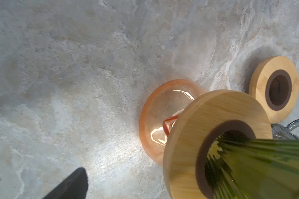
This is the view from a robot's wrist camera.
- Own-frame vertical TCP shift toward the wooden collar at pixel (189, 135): Up.
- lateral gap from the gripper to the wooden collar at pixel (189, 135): 18 mm right.
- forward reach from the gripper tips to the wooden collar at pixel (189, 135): 20 mm.
